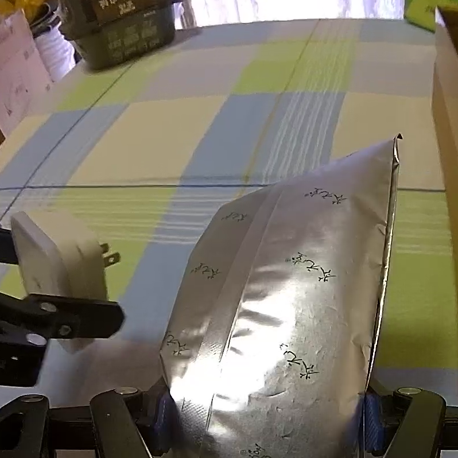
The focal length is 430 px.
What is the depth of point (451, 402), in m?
0.241
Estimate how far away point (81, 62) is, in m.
0.704
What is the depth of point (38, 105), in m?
0.614
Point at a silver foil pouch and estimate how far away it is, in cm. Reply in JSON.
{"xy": [269, 344], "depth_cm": 11.1}
